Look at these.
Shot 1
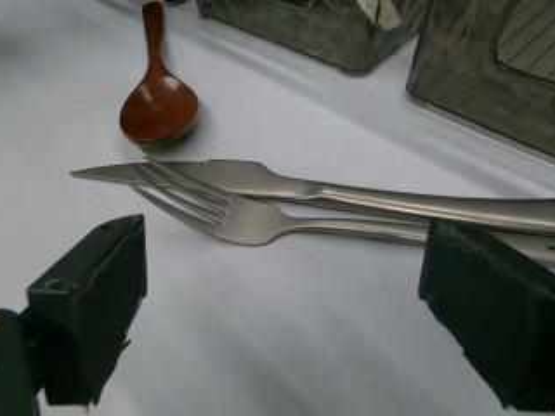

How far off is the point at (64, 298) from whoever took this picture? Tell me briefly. It's 2.3 inches away.
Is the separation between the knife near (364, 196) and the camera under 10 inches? Yes.
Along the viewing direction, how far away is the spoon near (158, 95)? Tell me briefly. Estimated at 7.7 inches.
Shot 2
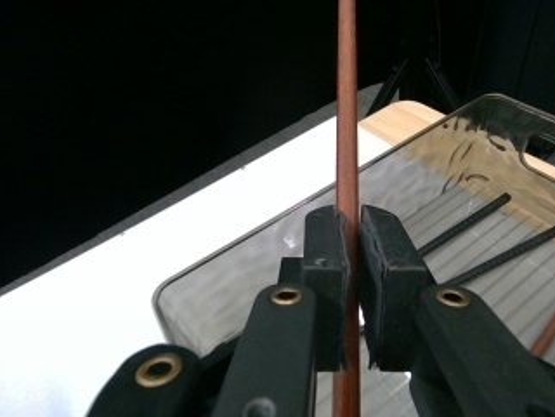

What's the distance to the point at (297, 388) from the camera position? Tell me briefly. Around 1.9 inches.
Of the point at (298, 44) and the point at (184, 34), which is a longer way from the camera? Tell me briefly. I'd go with the point at (298, 44).
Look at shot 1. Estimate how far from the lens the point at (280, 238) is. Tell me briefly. Depth: 6.0 inches.
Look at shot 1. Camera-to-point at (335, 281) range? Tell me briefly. I'd say 5.5 inches.
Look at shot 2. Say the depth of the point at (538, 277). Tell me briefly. I'd estimate 9.0 inches.
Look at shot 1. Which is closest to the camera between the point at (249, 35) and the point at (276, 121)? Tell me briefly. Should be the point at (276, 121).
